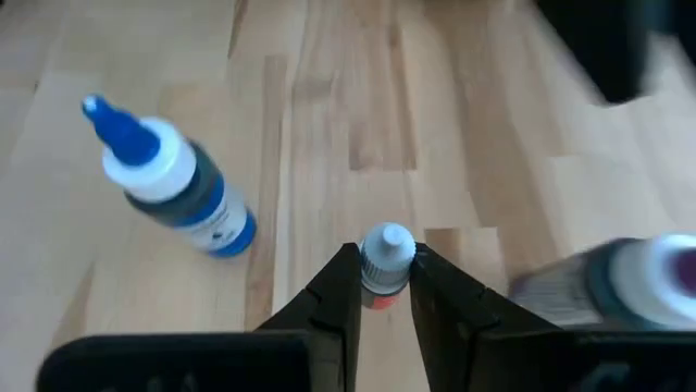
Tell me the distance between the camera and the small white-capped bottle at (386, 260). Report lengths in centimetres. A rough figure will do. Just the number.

9

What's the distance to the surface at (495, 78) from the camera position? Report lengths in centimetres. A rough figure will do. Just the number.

25

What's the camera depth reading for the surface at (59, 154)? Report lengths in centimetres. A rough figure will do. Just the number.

23

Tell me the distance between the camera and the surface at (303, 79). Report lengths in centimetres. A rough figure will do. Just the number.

25

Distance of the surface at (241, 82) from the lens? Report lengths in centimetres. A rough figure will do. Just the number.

25

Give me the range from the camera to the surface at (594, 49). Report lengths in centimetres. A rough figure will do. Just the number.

9

